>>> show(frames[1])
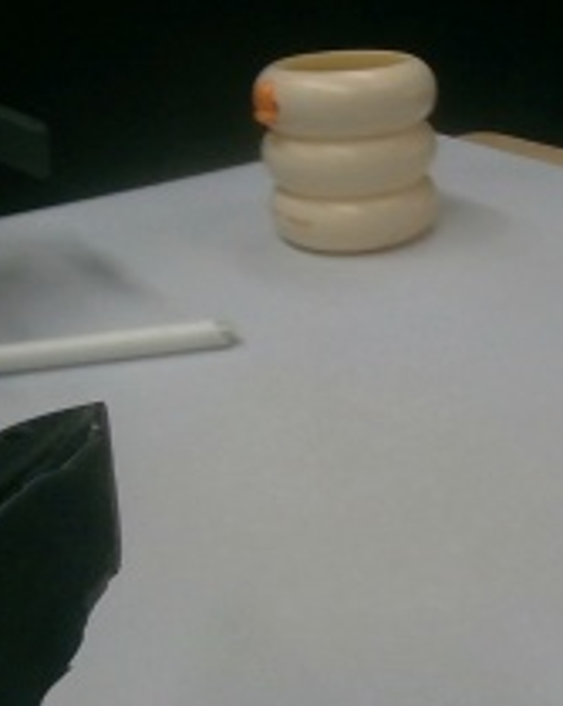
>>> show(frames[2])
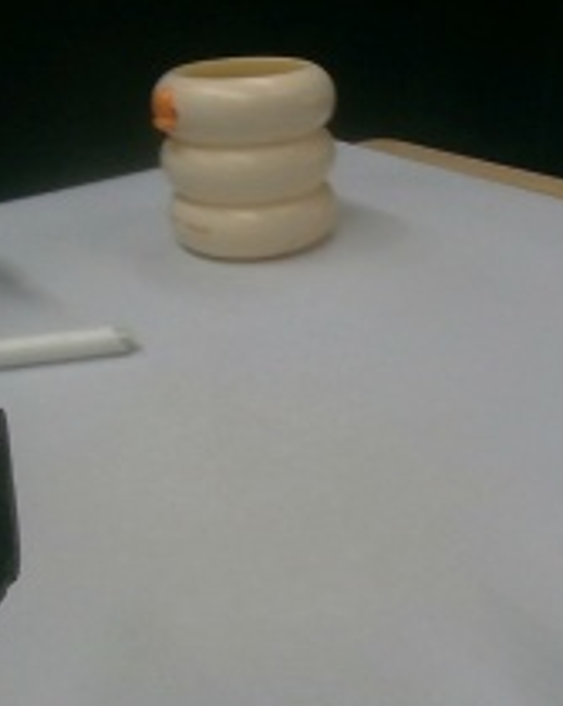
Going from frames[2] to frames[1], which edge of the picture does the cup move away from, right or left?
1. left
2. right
1. left
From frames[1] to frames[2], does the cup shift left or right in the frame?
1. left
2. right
1. left
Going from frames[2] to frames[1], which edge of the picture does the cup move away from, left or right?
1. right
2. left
2. left
